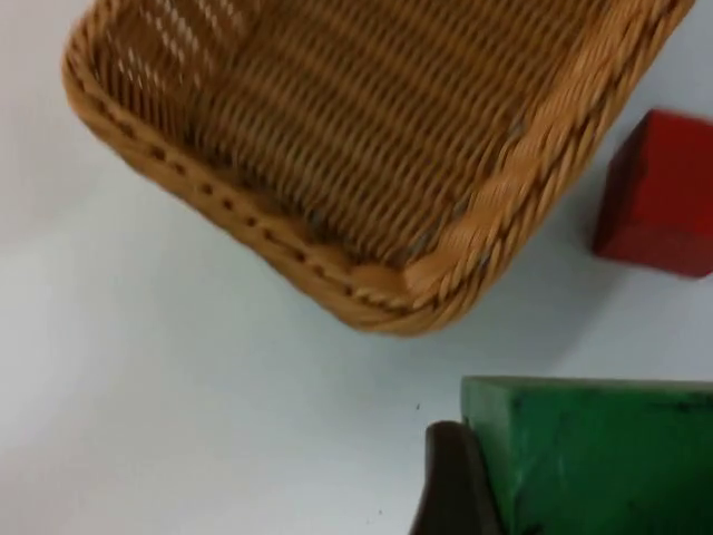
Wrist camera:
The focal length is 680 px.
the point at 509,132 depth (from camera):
31.6 cm
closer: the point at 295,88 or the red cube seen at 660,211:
the red cube seen at 660,211
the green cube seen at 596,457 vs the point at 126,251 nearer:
the green cube seen at 596,457
